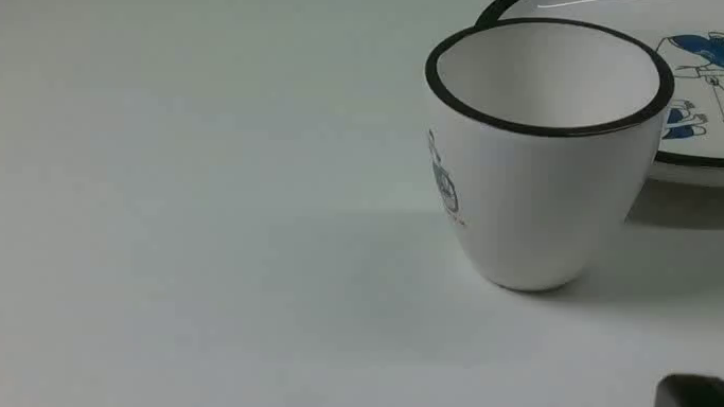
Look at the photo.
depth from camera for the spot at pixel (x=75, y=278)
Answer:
Approximately 349 mm
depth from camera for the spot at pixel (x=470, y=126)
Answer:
Approximately 285 mm
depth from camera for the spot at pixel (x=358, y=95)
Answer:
Approximately 450 mm
